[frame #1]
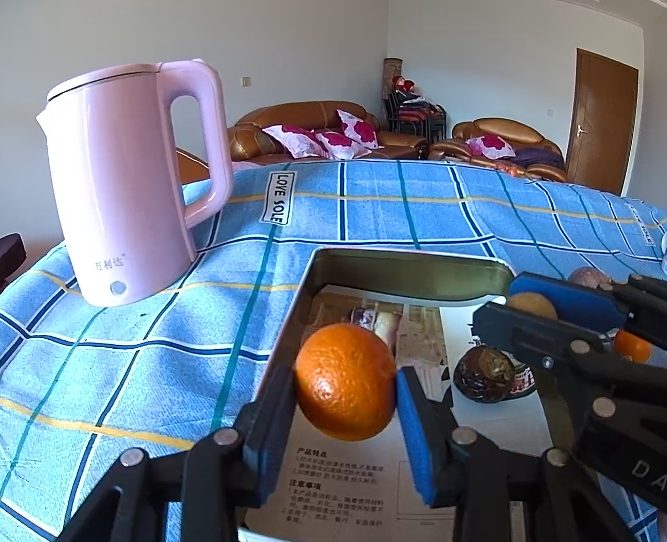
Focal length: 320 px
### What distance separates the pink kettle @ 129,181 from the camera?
231 mm.

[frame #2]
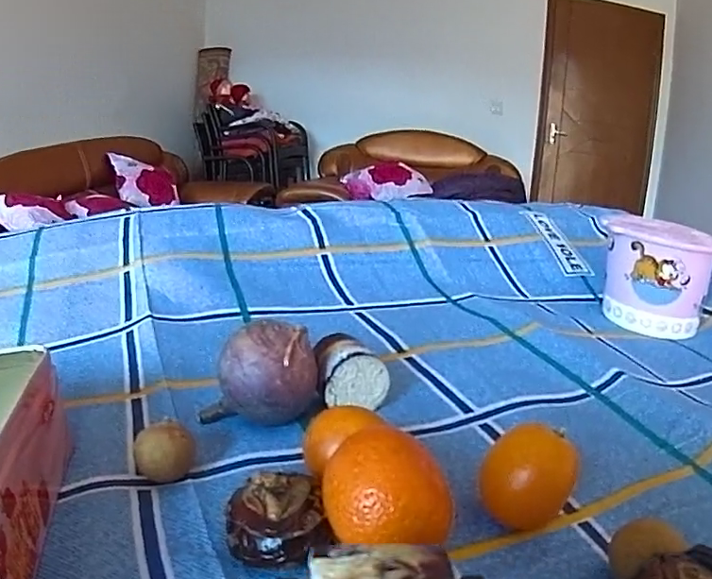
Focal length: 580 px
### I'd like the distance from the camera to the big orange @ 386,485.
161 mm.

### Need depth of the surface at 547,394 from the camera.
294 mm.

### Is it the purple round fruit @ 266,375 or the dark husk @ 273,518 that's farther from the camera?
The purple round fruit.

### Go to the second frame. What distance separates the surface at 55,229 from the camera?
439 mm.

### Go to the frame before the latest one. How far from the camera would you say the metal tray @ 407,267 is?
241 mm.

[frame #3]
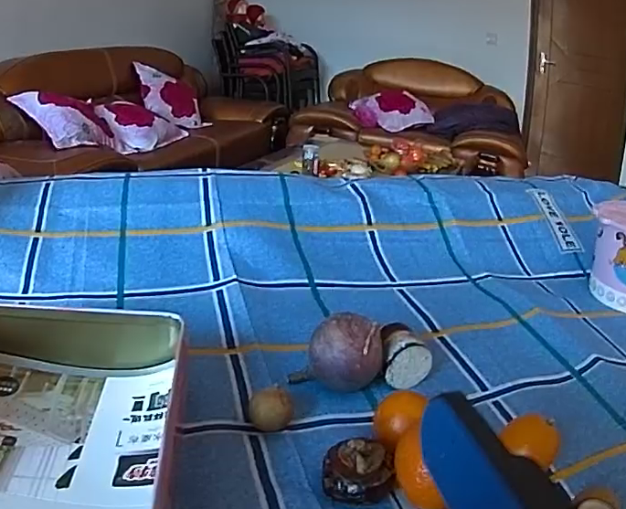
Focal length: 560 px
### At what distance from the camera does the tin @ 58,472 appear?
242 mm.

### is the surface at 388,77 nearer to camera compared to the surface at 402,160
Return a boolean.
False

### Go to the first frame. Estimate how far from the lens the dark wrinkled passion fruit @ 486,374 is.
157 mm.

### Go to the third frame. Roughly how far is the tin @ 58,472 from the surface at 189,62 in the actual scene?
4255 mm.

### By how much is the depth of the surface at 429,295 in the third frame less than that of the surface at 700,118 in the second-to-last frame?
2829 mm.

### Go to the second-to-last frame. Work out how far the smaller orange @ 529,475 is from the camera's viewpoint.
185 mm.

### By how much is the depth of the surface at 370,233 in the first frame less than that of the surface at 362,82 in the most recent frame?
3571 mm.

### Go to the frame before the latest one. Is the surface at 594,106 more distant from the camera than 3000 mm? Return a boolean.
True

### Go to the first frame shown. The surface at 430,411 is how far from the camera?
85 mm.

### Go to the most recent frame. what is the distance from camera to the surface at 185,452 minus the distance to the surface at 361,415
-47 mm.

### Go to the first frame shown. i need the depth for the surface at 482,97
3388 mm.

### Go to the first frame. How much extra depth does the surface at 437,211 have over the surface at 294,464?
238 mm.

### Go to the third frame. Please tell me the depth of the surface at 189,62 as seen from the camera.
4098 mm.

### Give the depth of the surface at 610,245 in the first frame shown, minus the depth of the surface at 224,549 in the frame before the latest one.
172 mm.

